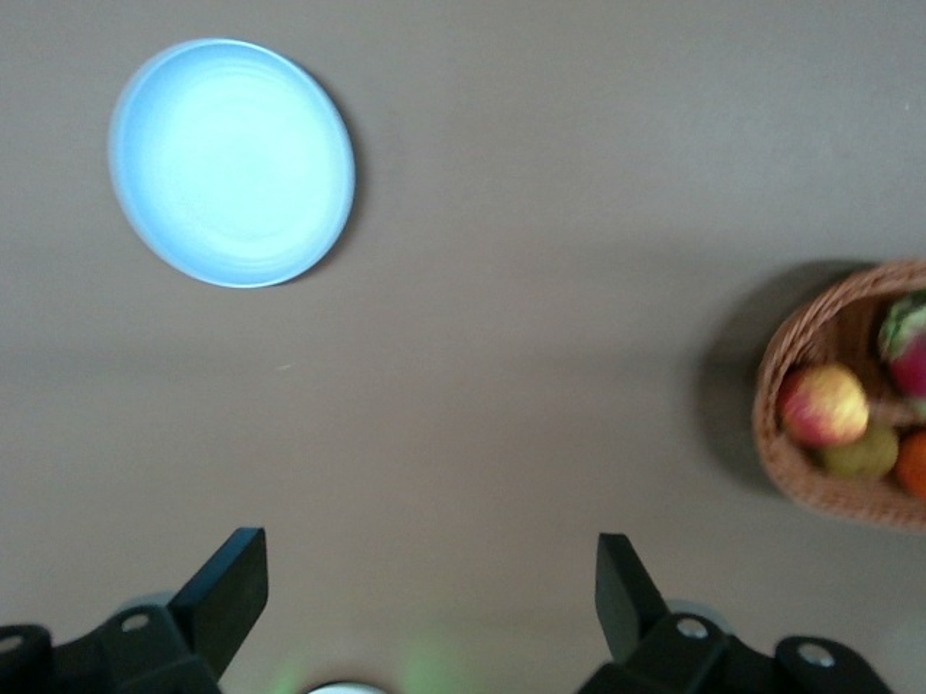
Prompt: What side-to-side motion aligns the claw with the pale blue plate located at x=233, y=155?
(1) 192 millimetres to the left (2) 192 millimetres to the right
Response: (1)

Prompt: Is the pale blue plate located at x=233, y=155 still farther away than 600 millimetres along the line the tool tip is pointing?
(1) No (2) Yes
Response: (1)

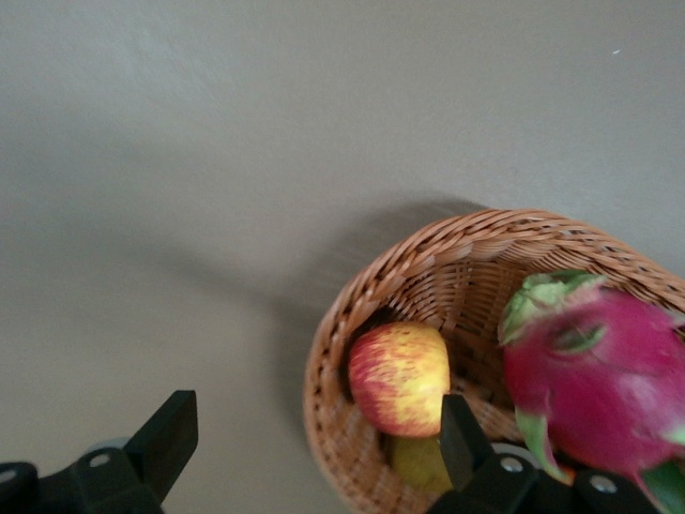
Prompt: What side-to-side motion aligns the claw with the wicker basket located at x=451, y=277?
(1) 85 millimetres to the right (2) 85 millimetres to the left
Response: (1)

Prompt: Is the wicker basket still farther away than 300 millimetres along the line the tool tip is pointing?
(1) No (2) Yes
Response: (1)

